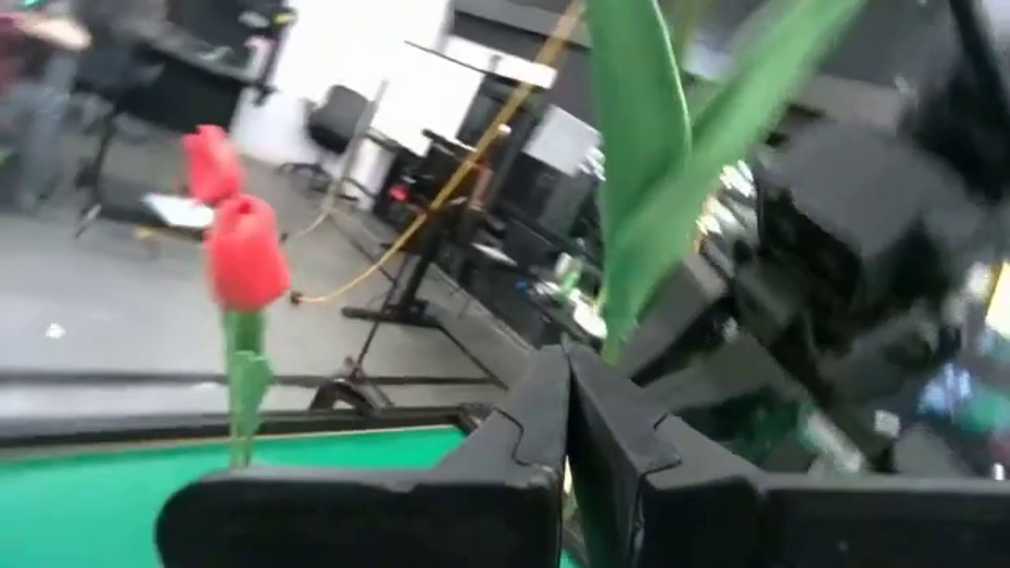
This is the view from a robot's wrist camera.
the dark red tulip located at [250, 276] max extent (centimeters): 4.6
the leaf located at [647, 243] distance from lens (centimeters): 12.1
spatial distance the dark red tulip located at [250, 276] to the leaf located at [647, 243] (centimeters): 15.7
